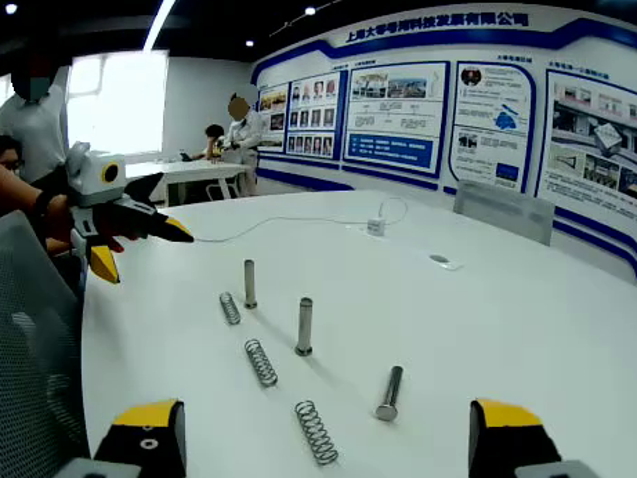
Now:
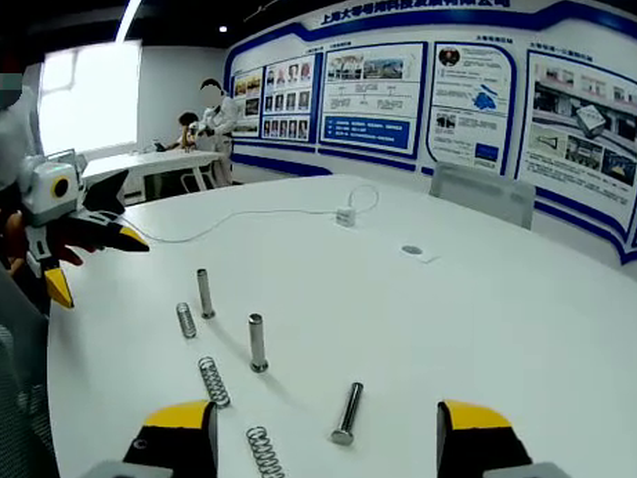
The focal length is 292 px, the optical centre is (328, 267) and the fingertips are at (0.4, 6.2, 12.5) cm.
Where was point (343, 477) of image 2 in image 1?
[386, 450]
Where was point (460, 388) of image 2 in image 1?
[490, 380]
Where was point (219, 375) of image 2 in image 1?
[266, 355]
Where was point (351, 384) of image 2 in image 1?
[392, 367]
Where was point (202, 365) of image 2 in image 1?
[248, 347]
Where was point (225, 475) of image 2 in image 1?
[273, 447]
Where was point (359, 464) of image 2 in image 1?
[402, 440]
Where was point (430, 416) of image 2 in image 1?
[464, 414]
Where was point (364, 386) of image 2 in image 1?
[404, 370]
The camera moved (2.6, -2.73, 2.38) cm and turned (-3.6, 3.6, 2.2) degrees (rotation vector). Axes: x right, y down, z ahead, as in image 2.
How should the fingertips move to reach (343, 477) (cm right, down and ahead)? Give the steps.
Match in image 1: (386, 450)
Lens distortion: too large to triangulate
Estimated depth ≈ 16.5 cm
Right of the camera ≈ 1.0 cm
Down from the camera ≈ 14.7 cm
From the fingertips = (right, down, depth) − fingertips = (1.0, 14.7, 16.5) − (0.4, 6.2, 12.5) = (0.6, 8.5, 4.0) cm
Would closing now pinch that exact spot? no
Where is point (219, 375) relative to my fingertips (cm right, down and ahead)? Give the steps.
Match in image 1: (266, 355)
Lens distortion: too large to triangulate
Estimated depth ≈ 23.2 cm
Right of the camera ≈ -9.7 cm
Down from the camera ≈ 9.5 cm
From the fingertips = (right, down, depth) − fingertips = (-9.7, 9.5, 23.2) − (0.4, 6.2, 12.5) = (-10.1, 3.3, 10.7) cm
Would closing now pinch that exact spot? no
